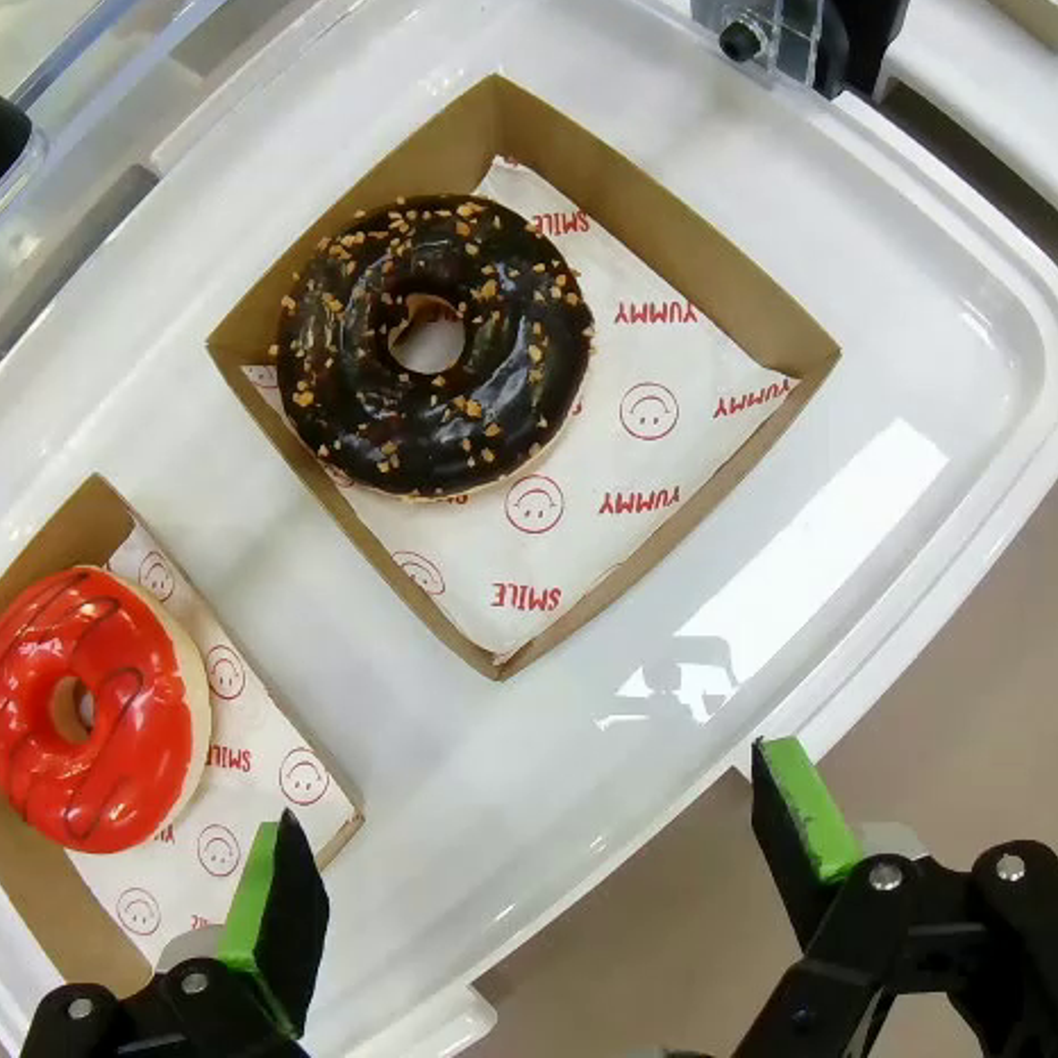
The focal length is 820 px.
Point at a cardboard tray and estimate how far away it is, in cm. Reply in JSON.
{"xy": [493, 116], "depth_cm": 24.7}
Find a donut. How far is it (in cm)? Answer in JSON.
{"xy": [423, 434], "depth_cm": 22.4}
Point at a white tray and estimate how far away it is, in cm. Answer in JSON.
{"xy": [507, 795], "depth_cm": 23.0}
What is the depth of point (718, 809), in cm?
22.3
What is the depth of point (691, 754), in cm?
21.6
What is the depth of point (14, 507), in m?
0.286
